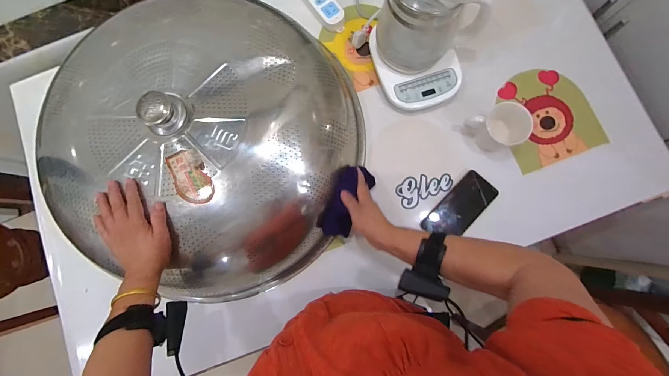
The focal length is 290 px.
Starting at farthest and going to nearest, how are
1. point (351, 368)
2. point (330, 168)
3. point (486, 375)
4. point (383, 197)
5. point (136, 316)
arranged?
point (383, 197) > point (330, 168) > point (136, 316) > point (351, 368) > point (486, 375)

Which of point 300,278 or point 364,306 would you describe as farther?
point 300,278

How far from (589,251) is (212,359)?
139.7cm

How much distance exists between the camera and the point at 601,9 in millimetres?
730

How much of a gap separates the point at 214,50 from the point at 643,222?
130.2 centimetres

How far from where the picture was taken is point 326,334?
326 millimetres

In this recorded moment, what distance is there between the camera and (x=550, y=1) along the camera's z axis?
0.725 meters

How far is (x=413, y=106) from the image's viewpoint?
0.608m

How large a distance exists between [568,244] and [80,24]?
1.765 m

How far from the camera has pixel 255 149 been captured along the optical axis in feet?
1.577

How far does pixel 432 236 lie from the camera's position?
0.431m

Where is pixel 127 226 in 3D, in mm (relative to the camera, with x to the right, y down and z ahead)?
(-321, 60, 446)

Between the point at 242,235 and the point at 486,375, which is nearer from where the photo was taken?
the point at 486,375

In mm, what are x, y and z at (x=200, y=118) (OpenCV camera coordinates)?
(-228, -119, 489)

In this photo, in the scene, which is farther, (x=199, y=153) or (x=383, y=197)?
(x=383, y=197)

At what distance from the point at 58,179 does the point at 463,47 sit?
85.9 cm

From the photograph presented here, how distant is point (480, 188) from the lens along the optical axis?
0.600 metres

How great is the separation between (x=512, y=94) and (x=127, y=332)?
80.8 centimetres

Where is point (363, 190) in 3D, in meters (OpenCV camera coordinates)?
(0.053, 0.004, 0.524)

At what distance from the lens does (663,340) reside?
786mm

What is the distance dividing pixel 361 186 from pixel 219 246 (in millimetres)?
264

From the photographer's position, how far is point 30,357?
1.461 m

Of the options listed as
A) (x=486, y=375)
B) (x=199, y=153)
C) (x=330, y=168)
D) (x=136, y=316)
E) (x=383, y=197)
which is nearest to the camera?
(x=486, y=375)
